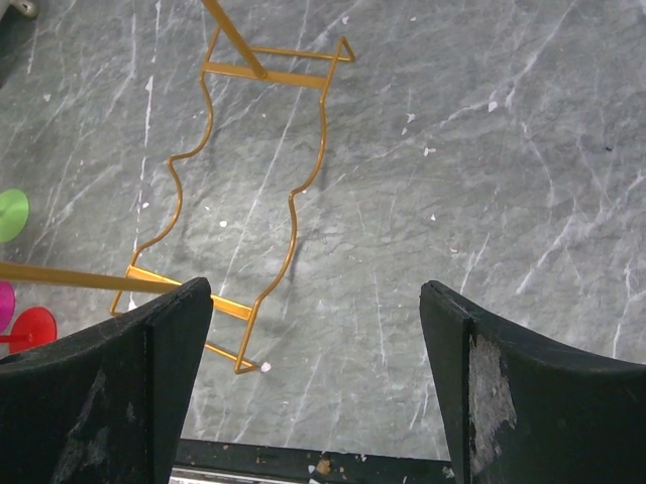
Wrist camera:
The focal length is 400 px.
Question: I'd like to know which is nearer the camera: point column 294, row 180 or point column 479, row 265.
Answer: point column 479, row 265

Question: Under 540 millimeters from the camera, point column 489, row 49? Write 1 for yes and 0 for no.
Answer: 1

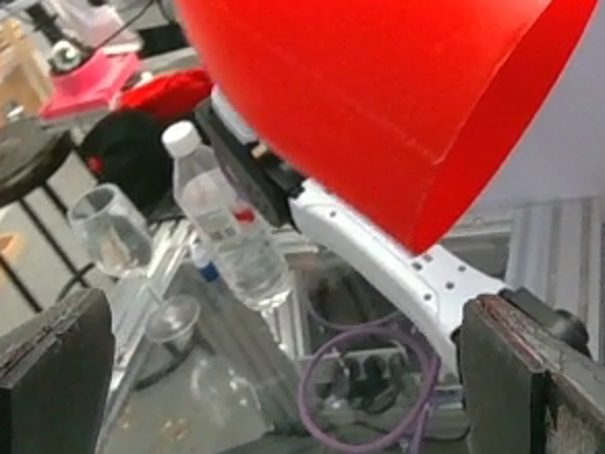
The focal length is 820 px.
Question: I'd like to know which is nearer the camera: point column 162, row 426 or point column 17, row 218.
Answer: point column 162, row 426

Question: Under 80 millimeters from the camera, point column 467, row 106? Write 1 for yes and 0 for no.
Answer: 0

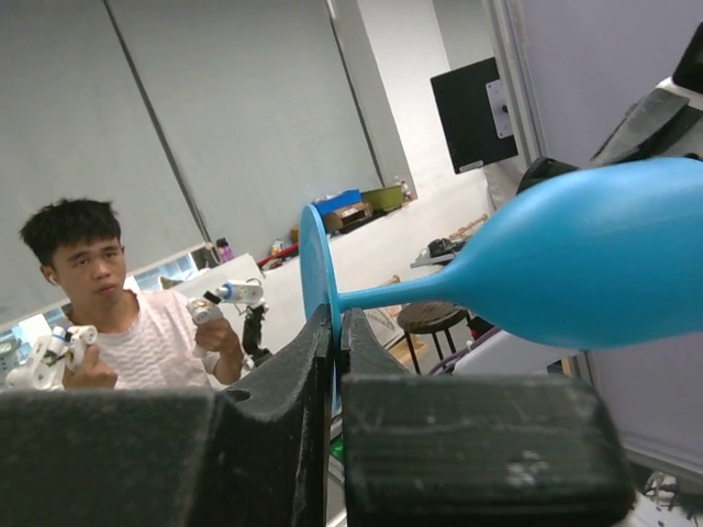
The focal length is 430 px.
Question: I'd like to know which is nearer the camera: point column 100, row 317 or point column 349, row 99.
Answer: point column 100, row 317

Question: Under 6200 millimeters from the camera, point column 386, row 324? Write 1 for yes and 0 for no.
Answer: 1

